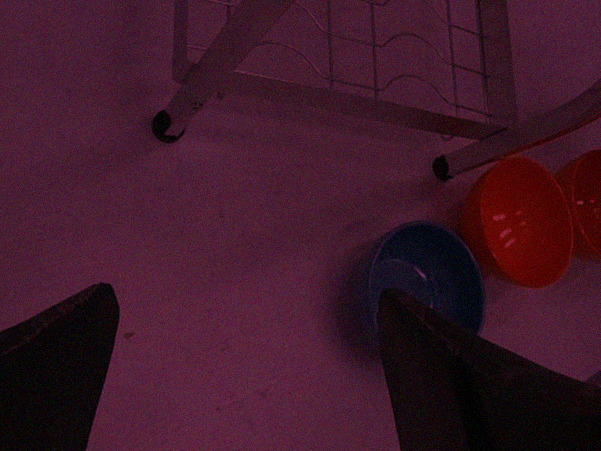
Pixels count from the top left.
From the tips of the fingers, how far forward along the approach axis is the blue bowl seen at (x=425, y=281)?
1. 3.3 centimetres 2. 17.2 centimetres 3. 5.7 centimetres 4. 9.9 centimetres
2
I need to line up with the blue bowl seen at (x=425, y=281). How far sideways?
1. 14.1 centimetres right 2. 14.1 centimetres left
1
